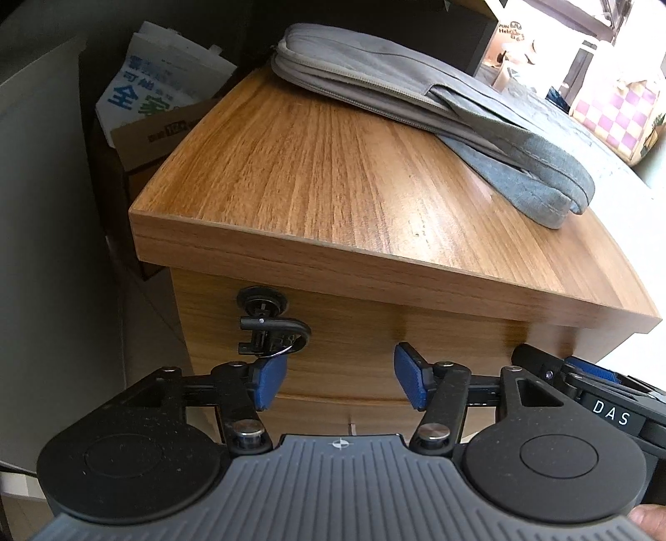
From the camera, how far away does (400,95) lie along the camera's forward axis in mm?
182

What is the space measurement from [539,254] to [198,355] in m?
0.188

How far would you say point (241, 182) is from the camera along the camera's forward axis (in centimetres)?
10.5

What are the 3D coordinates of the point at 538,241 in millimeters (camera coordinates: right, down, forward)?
(111, -18, 153)

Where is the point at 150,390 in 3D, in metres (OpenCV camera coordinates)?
(-0.058, 0.035, 0.077)

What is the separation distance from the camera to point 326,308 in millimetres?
128

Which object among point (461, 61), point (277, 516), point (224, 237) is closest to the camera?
point (277, 516)

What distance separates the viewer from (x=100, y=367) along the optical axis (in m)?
0.346

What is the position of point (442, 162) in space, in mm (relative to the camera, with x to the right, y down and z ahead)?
(60, -67, 174)

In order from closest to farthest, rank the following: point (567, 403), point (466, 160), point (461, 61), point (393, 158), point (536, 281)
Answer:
point (567, 403) < point (536, 281) < point (393, 158) < point (466, 160) < point (461, 61)

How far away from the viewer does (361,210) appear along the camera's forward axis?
114mm

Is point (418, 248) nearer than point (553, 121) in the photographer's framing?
Yes

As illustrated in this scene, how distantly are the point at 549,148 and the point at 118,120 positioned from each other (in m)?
0.642

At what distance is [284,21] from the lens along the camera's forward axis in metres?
0.509

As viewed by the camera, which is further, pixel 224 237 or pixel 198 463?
pixel 224 237

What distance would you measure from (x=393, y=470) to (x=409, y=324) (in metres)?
0.092

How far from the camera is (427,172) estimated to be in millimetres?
155

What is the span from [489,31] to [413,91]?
1.123ft

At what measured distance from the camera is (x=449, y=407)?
72 mm

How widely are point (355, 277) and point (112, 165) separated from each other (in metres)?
0.571

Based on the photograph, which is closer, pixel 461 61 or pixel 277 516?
pixel 277 516

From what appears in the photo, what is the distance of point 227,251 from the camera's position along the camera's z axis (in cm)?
9.7

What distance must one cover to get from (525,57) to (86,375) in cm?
85.3
